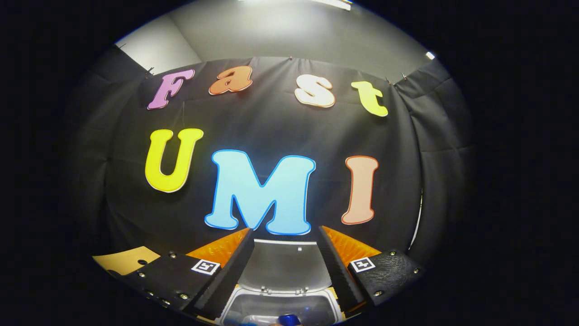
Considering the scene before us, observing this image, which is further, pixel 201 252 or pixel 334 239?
pixel 334 239

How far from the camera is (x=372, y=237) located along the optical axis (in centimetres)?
45.6

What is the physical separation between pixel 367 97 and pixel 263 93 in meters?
0.541

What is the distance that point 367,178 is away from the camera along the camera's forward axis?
1.640 ft

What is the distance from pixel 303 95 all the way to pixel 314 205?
514 millimetres

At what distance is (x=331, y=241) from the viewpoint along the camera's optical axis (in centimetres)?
11.2

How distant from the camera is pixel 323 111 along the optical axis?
0.551m

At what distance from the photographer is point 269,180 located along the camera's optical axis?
18.21 inches

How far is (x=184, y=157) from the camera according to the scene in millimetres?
458

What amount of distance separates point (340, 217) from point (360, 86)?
0.762 metres

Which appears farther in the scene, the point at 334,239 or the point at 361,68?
the point at 361,68

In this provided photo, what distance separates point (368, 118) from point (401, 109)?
1.053ft

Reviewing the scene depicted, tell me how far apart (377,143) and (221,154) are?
0.633 meters

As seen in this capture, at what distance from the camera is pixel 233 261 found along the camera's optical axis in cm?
7.8

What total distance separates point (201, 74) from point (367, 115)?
928 millimetres

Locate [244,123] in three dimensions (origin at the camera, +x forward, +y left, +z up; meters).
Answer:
(0.511, 0.164, 0.185)

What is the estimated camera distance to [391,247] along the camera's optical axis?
1.438ft

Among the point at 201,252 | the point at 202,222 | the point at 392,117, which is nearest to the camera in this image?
the point at 201,252

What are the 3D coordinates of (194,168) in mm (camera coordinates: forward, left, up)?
(455, 344, -8)

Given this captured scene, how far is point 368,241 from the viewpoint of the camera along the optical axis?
0.454m

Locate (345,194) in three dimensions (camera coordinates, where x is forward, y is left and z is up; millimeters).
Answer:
(481, -211, -115)

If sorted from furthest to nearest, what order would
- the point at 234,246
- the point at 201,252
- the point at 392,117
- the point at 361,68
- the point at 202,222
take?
the point at 361,68
the point at 392,117
the point at 202,222
the point at 234,246
the point at 201,252
